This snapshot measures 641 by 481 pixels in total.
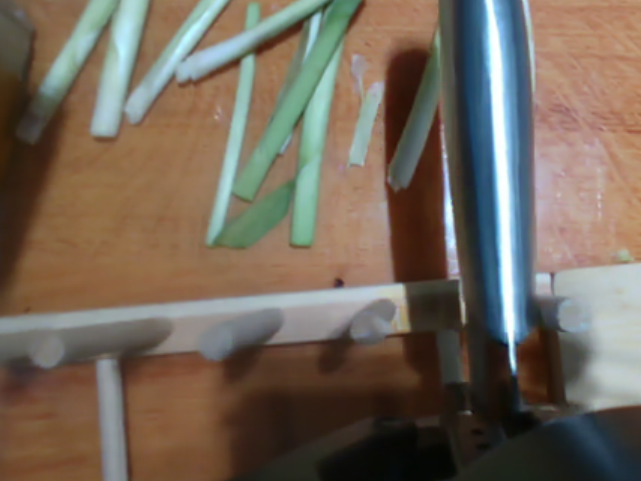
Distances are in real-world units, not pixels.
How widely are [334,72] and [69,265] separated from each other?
133 millimetres

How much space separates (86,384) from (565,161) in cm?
21.4

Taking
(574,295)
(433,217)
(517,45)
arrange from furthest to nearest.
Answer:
(433,217)
(574,295)
(517,45)

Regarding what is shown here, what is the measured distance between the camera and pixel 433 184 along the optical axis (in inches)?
10.83

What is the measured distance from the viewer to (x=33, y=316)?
0.283 meters

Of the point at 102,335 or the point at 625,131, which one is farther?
the point at 625,131

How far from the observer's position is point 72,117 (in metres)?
0.289

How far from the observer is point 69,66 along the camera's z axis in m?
0.286

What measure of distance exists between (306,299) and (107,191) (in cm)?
9.5

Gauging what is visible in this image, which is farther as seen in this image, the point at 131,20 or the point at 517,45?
the point at 131,20

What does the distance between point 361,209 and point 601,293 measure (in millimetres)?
99

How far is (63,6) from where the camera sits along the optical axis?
291 mm

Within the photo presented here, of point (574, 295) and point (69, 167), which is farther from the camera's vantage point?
point (69, 167)

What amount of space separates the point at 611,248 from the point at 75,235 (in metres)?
0.218

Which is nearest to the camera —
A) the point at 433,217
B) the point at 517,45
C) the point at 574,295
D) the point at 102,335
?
the point at 517,45

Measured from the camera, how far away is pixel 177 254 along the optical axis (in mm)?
282

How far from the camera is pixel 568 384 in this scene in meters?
0.250

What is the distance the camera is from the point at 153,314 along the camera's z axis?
26.6 cm

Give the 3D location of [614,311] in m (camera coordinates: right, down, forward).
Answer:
(0.111, 0.027, 0.250)

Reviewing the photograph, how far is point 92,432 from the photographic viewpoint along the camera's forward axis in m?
0.279

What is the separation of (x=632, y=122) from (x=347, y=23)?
0.123 metres

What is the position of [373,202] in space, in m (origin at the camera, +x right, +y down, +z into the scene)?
(0.022, -0.016, 0.276)

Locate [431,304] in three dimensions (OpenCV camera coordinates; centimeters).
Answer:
(4.2, 2.4, 25.5)
